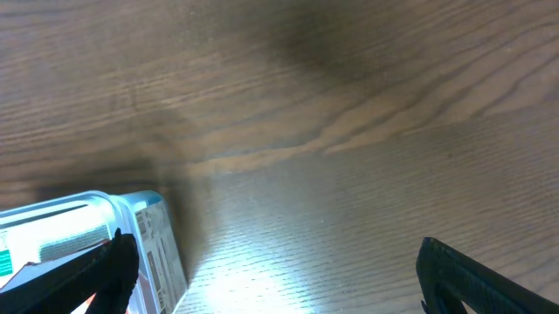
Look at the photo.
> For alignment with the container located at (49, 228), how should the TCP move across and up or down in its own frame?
Left by 17.7 cm and down by 7.1 cm
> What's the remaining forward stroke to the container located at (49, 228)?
10.2 cm
